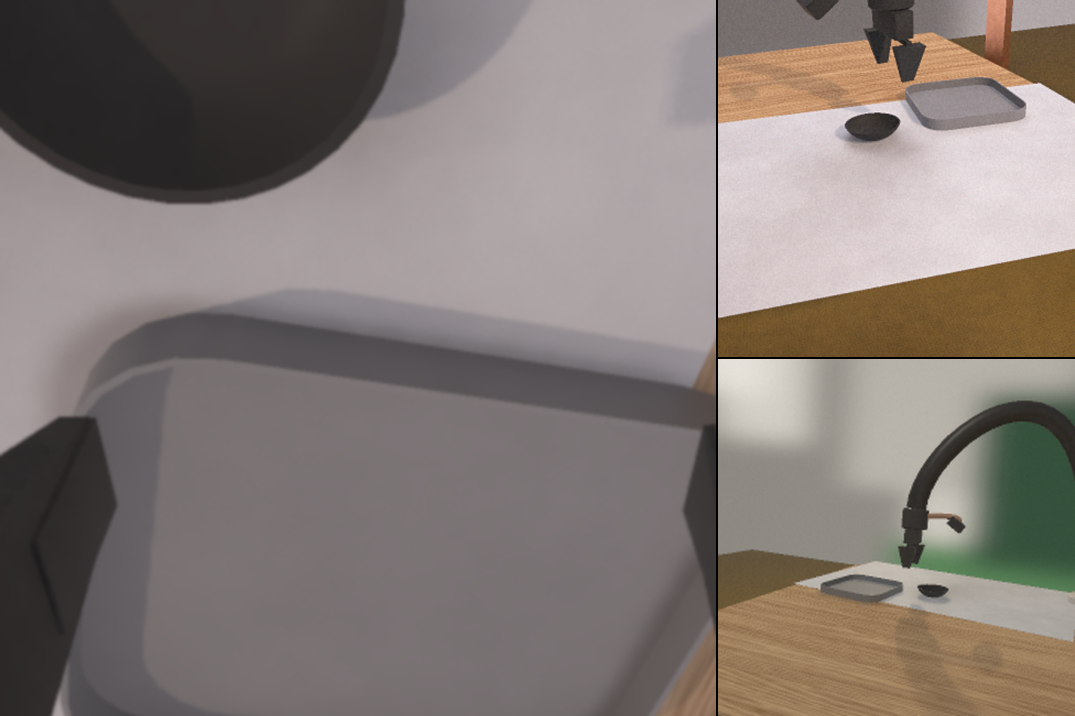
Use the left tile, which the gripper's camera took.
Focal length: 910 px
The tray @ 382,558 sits 26.6 cm from the camera.
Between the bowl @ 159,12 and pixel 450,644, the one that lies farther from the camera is pixel 450,644.
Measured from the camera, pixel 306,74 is 17.4 cm away.
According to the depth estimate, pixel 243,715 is 31.3 cm from the camera.
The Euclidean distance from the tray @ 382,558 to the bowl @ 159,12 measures 16.1 cm.
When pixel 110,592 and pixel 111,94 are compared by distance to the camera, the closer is pixel 111,94.
